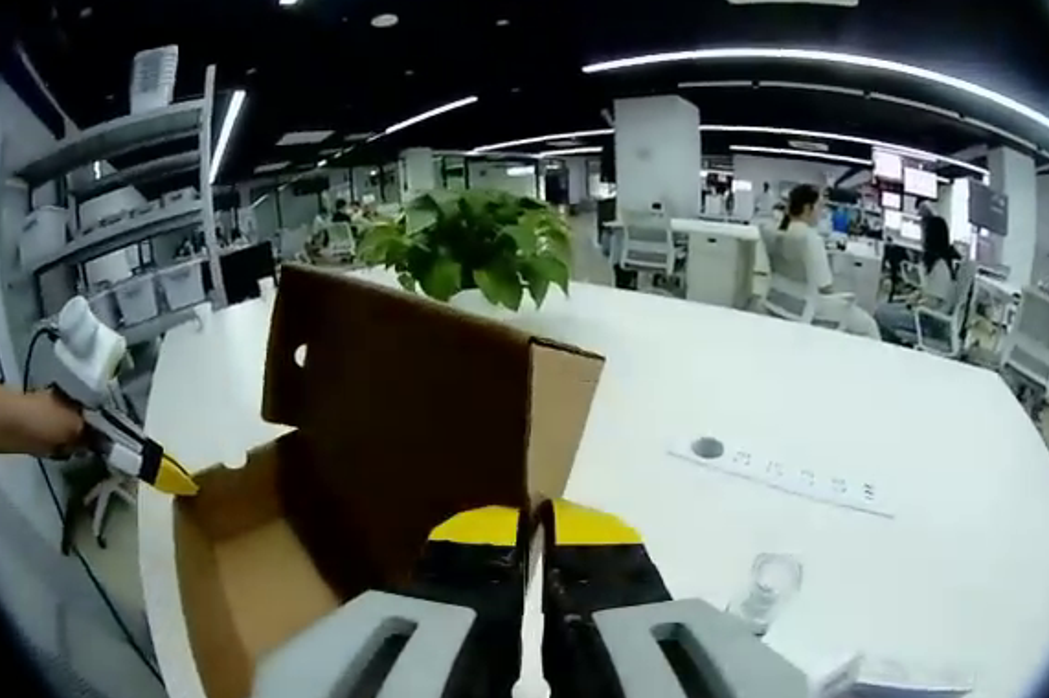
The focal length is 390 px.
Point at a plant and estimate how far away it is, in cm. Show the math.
Location: (498, 245)
Edge pixels: (460, 290), (473, 189)
Apparent size = √((473 − 460)² + (290 − 189)²) = 102 px
Real size ≈ 16.6 cm
Depth = focal length × real size / apparent size = 390 × 16.6 / 102 = 63.5 cm
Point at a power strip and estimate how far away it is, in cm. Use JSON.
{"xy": [833, 489], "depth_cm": 30.3}
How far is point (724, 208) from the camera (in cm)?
487.1
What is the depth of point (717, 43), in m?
2.844
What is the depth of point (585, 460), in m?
0.414
